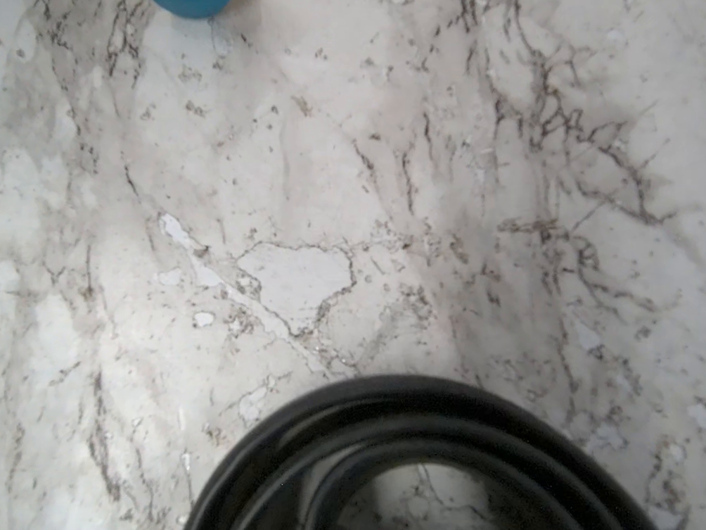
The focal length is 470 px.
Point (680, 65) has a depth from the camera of 16.0 cm.
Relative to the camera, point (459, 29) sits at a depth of 15.5 cm.
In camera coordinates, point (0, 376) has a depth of 11.3 cm.
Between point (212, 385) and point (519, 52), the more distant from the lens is point (519, 52).
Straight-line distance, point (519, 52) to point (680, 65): 4.9 cm.
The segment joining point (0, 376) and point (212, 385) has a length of 5.6 cm.
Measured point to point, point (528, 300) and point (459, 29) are 8.1 cm apart.
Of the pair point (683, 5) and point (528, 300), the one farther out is point (683, 5).
